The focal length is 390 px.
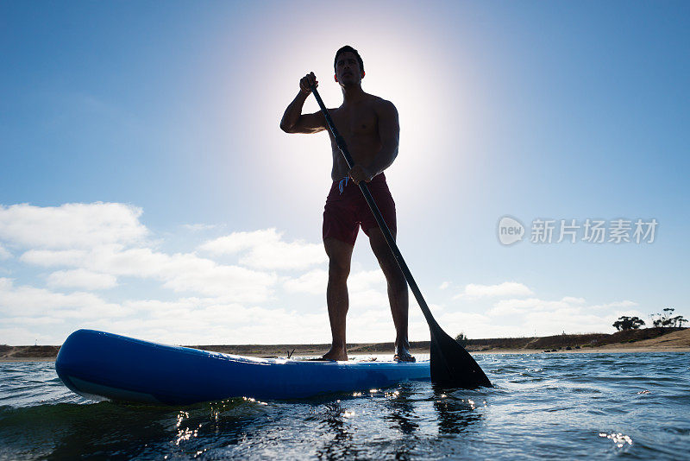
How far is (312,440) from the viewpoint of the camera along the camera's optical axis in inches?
66.9

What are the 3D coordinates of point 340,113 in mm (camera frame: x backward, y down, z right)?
(-4609, -1377, -56)

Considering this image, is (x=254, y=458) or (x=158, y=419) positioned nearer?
(x=254, y=458)

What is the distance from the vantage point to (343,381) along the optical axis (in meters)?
3.20

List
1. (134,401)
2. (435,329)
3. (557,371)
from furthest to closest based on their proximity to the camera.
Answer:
(557,371) > (435,329) > (134,401)

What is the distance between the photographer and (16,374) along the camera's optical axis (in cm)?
909

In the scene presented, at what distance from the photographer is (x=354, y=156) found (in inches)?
173

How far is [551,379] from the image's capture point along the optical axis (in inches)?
190

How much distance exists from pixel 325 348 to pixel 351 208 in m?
68.2

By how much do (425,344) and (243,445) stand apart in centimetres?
7674

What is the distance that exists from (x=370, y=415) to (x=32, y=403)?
2858 millimetres

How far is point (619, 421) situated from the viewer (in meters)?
2.04

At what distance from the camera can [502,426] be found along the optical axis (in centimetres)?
192

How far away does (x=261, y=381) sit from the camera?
2.71 meters

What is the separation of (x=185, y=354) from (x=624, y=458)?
228 cm

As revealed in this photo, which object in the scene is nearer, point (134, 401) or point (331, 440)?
point (331, 440)

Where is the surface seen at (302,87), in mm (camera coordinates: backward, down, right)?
(-4609, -1681, -503)

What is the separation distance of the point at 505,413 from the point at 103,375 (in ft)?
7.63

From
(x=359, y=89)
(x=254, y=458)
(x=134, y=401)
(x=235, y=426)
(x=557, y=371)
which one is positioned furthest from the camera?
(x=557, y=371)

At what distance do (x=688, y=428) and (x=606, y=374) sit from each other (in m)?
4.49

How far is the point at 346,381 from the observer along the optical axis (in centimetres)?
322

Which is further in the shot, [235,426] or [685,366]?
[685,366]

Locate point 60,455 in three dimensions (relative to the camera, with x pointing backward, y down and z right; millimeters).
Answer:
(-1566, 899, -1138)
